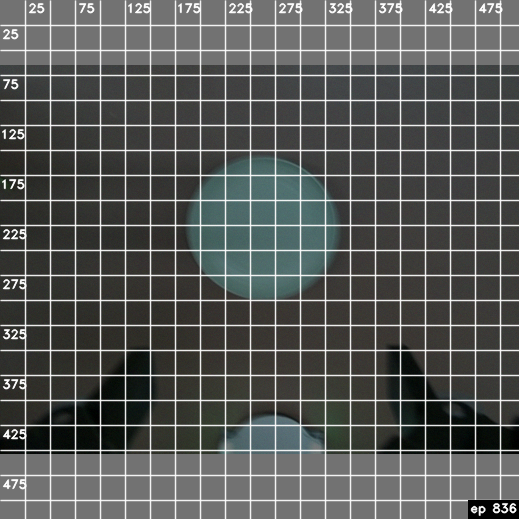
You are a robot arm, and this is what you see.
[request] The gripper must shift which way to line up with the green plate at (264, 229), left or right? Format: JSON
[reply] {"value": "left"}
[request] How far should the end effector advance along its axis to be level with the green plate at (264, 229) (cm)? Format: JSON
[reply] {"value_cm": 45}
